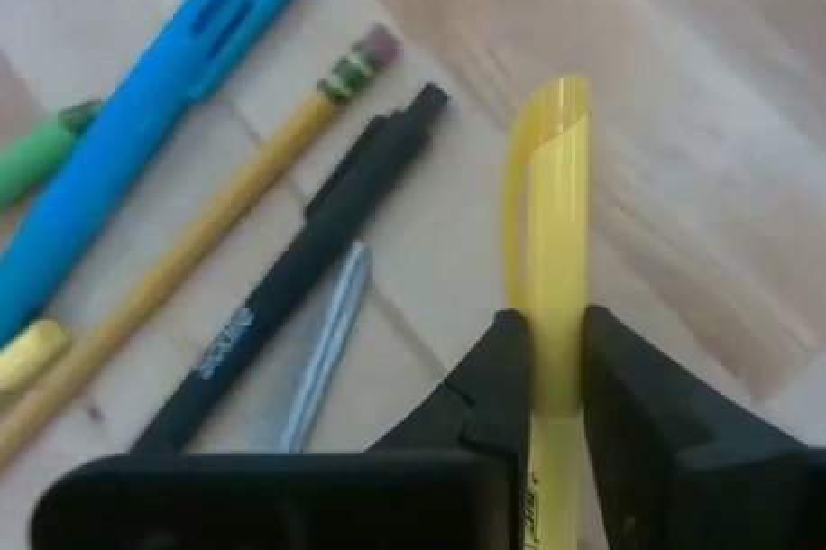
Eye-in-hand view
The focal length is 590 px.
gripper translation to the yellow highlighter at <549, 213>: right 0 mm, then up 20 mm, then forward 8 mm
